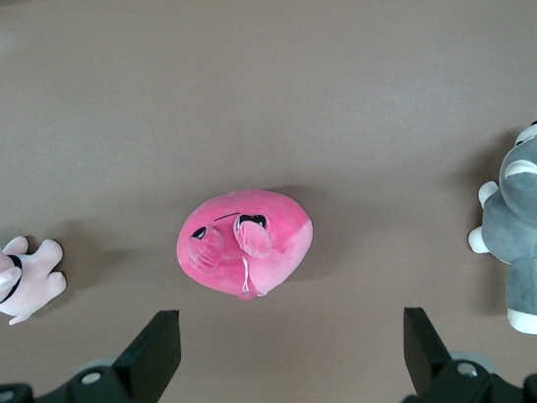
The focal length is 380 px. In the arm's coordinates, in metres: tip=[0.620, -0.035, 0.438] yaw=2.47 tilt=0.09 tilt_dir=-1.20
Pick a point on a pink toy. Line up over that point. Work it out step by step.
Pink toy: pixel (243, 241)
Where the gripper would land: (330, 195)
Error right in the image ≈ -0.091 m
Error up in the image ≈ -0.030 m
Image right, in the arm's axes = (cos(yaw), sin(yaw)) = (cos(2.47), sin(2.47)) = (-0.783, 0.622)
Image up, in the arm's axes = (-sin(yaw), cos(yaw)) = (-0.622, -0.783)
Move = error right × image right + error up × image up = -0.091 × (-0.783, 0.622) + (-0.030) × (-0.622, -0.783) = (0.090, -0.033) m
Goal = tip + move = (0.620, -0.035) + (0.090, -0.033) = (0.710, -0.068) m
Length of the move = √(0.090² + (-0.033)²) = 0.096 m
Lined up already (within 0.02 m)? 0.096 ≥ 0.02, so no
